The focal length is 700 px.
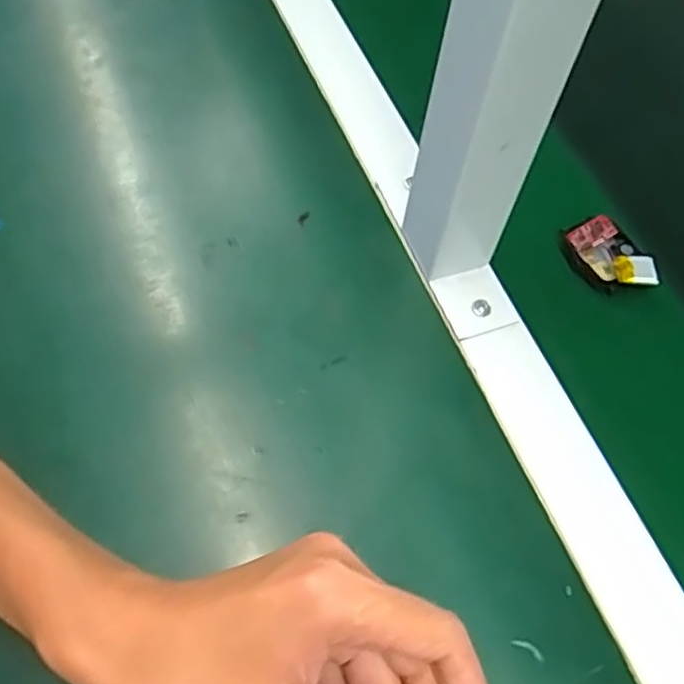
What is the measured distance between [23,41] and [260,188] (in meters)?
0.212

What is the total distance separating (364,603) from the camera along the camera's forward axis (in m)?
0.236

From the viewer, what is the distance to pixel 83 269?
1.267 feet

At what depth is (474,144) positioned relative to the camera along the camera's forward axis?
1.013 feet

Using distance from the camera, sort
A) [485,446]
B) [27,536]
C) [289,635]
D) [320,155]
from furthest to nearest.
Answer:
[320,155] > [485,446] > [27,536] > [289,635]

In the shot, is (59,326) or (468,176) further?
(59,326)

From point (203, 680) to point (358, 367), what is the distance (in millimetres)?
181

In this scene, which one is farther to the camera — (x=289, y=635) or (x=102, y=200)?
(x=102, y=200)

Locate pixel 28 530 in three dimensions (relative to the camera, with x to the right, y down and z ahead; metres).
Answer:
(-0.119, 0.072, 0.264)

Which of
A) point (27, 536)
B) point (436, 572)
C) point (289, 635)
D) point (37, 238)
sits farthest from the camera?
point (37, 238)

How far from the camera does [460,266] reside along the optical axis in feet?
1.298

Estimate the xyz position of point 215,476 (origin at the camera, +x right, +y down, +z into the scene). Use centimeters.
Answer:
(-6.1, 6.5, 33.8)

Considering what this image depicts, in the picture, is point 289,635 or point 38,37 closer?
point 289,635

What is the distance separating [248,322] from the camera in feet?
1.261

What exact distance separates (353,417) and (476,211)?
121 millimetres

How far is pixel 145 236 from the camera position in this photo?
401 mm

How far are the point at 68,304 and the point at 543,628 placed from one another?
0.287 m

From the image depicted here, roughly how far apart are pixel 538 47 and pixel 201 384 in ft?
0.726

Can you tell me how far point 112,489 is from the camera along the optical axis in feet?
1.096

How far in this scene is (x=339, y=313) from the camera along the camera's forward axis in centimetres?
38.9

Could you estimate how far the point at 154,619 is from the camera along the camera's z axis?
0.810 ft

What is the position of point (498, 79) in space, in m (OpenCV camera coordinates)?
(0.062, -0.104, 0.279)
